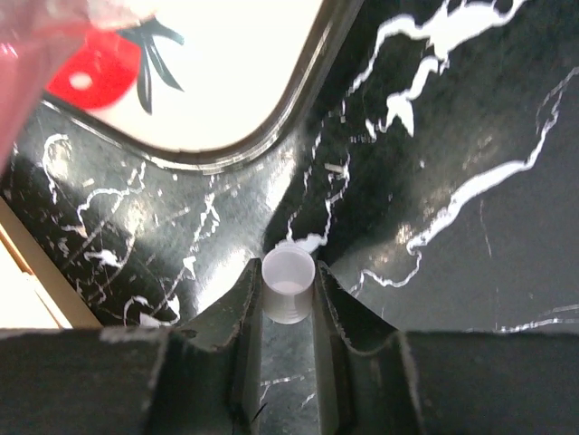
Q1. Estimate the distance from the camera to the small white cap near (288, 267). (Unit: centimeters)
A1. approx. 13.1cm

